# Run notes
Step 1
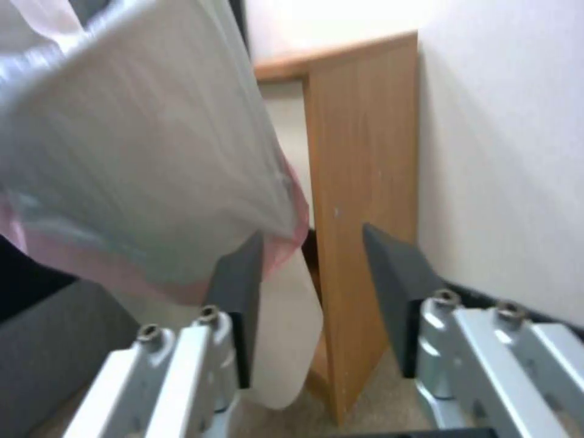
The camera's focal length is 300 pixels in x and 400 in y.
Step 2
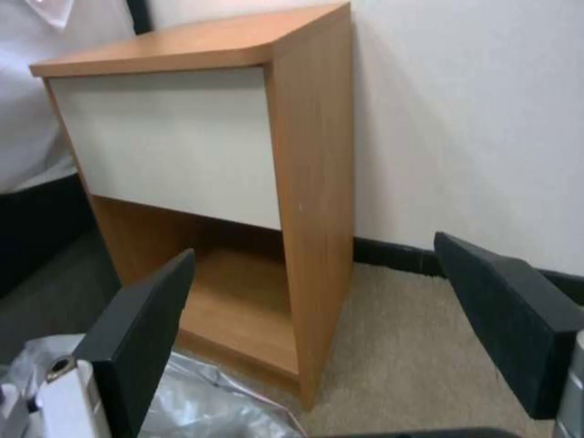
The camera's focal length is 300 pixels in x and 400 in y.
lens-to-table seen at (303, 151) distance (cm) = 37.9
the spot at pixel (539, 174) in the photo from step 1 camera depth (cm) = 49.8
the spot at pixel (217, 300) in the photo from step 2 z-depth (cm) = 61.3
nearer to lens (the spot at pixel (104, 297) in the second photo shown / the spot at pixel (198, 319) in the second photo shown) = spot at pixel (198, 319) in the second photo shown
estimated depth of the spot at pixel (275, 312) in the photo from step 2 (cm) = 57.0
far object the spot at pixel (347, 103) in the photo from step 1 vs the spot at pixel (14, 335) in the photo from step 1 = spot at pixel (14, 335) in the photo from step 1
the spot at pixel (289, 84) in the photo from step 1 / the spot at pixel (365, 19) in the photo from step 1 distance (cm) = 34.9
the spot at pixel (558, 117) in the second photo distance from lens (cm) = 49.5
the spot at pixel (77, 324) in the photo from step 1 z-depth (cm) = 62.0
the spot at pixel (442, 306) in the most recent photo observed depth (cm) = 63.9
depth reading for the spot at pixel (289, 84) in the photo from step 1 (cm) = 35.7
